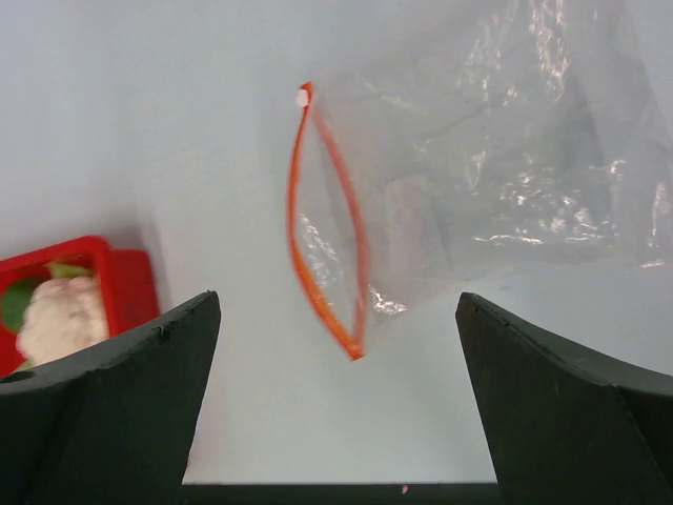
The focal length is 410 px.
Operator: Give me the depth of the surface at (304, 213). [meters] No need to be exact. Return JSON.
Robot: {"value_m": 0.41}
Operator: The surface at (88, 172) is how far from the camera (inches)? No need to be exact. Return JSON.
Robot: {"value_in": 20}
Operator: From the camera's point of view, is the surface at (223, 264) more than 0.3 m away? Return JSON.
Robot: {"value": true}
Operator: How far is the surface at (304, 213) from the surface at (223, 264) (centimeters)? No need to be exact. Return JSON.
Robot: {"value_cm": 11}
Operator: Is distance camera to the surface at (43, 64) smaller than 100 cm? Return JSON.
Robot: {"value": true}
